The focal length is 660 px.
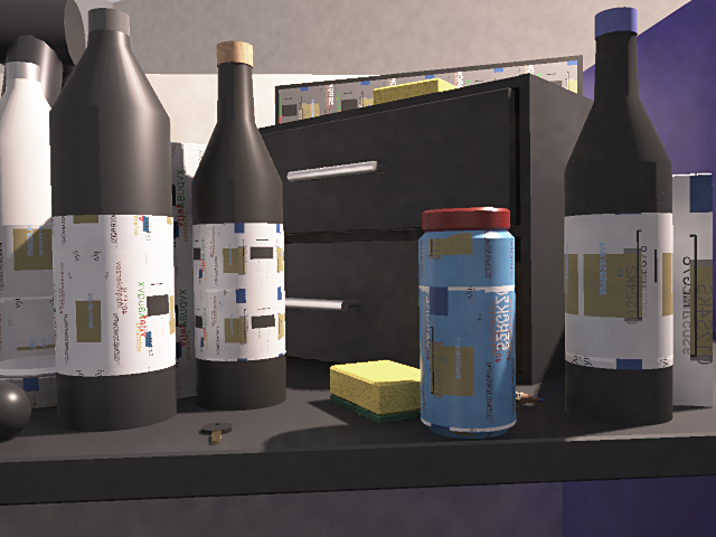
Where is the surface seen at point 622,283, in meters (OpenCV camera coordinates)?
(0.186, 0.011, 0.462)

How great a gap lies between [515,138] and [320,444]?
0.345 meters

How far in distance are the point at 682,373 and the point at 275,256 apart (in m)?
0.338

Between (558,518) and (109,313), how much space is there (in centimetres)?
139.2

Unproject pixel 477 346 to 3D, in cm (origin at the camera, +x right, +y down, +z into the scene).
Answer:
(7.8, 5.1, 43.1)

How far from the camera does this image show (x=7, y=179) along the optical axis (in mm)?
598

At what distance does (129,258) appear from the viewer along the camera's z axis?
474 millimetres

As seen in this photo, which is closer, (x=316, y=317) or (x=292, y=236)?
(x=316, y=317)

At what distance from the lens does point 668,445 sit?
442 mm

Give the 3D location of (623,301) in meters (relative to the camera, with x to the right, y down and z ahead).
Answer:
(0.187, 0.023, 0.463)

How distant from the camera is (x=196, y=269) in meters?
0.540

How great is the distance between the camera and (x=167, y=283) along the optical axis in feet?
1.648

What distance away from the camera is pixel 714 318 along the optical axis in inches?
37.80

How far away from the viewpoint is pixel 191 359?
1.895 feet

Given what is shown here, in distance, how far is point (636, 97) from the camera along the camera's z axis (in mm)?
481

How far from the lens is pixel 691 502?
3.364ft

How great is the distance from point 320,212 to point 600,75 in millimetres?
358

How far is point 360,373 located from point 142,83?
27.7cm

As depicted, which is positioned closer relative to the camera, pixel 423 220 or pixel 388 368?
pixel 423 220

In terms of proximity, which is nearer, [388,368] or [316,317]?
[388,368]

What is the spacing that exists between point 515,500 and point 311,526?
482mm

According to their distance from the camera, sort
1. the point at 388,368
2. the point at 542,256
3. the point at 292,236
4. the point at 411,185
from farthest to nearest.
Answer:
1. the point at 292,236
2. the point at 411,185
3. the point at 542,256
4. the point at 388,368

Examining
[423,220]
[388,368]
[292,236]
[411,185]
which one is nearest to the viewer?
[423,220]
